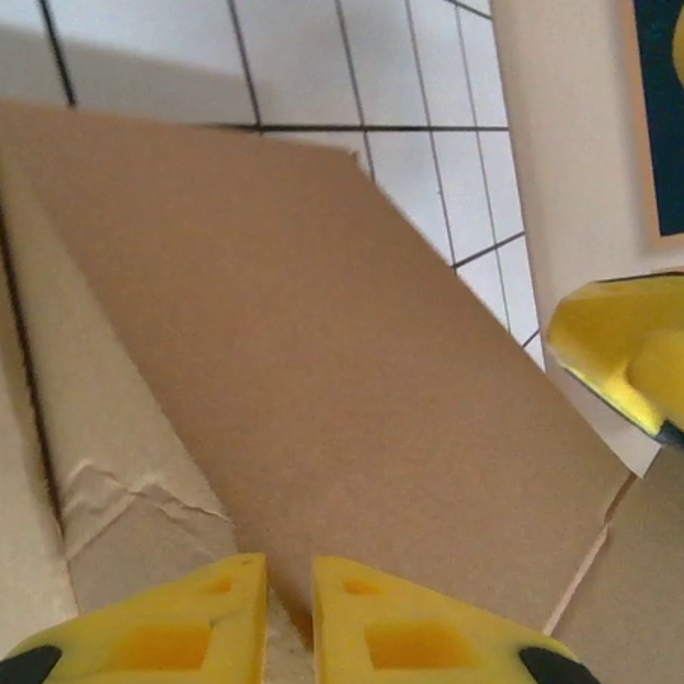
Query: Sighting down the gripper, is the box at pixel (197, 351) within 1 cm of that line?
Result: No
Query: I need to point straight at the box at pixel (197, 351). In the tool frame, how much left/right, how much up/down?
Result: It's 2 cm left and 2 cm up in the gripper's frame.
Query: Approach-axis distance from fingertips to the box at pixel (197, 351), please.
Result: That'd be 4 cm.
